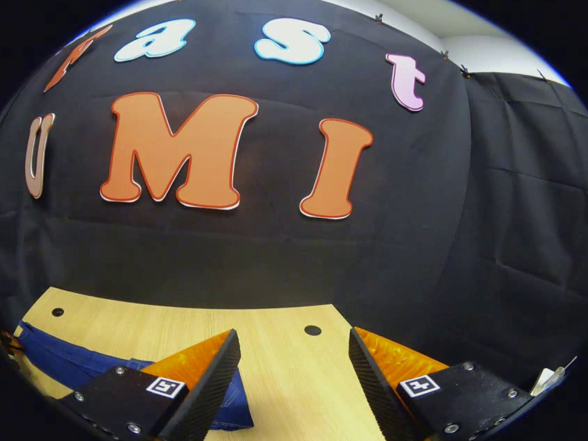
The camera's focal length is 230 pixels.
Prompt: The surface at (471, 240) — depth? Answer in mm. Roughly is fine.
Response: The depth is 672 mm.

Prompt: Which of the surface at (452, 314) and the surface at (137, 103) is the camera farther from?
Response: The surface at (452, 314).

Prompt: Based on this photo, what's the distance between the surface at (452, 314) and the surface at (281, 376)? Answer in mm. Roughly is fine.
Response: About 703 mm apart.

